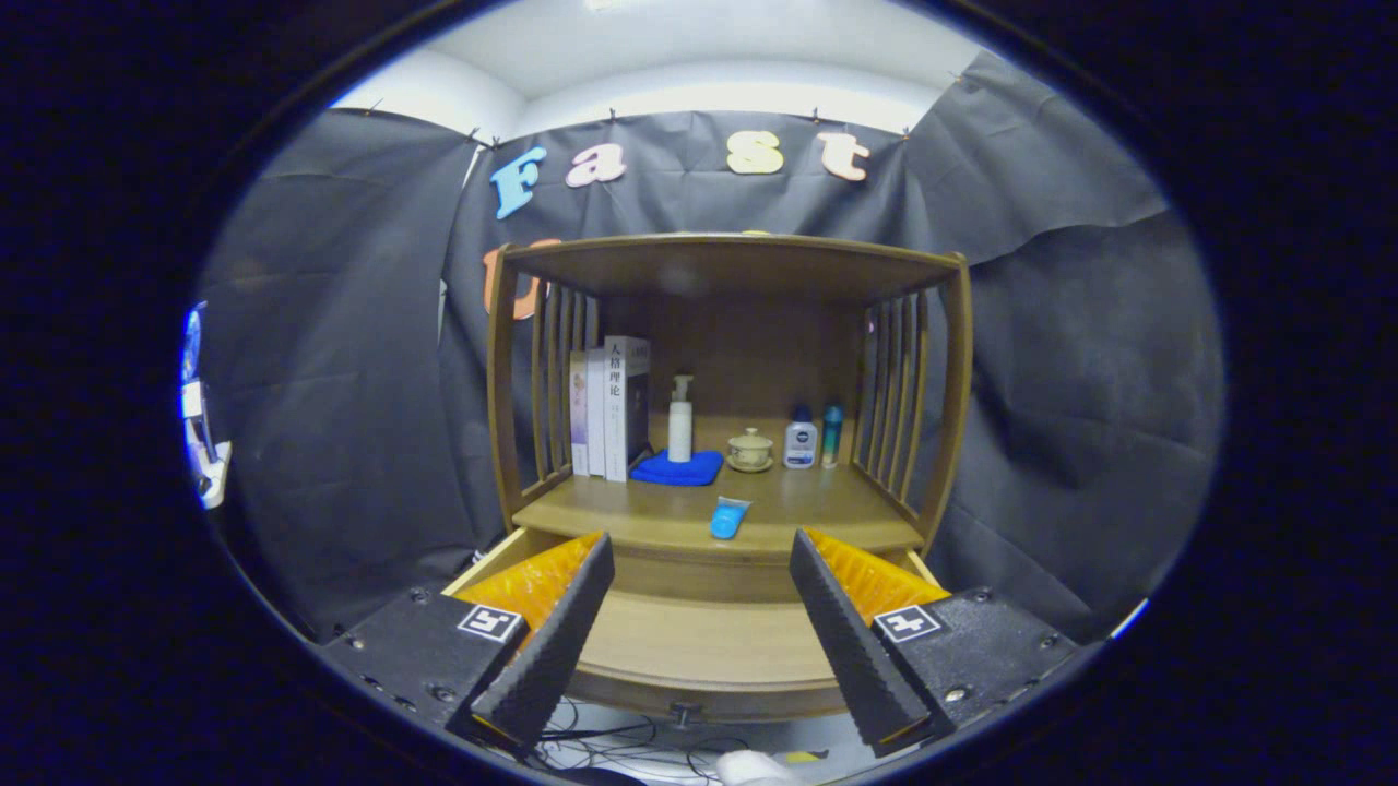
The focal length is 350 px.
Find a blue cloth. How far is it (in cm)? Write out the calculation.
Position in the image: (658, 471)
Edges: (636, 468), (720, 468)
Size in the image = 720 - 636 = 84 px
Actual size ≈ 14.9 cm
Distance = focal length · actual size / size in the image = 350 · 14.9 / 84 = 62.1 cm
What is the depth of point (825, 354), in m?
0.661
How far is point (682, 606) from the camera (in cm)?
37.1
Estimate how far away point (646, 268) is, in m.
0.444
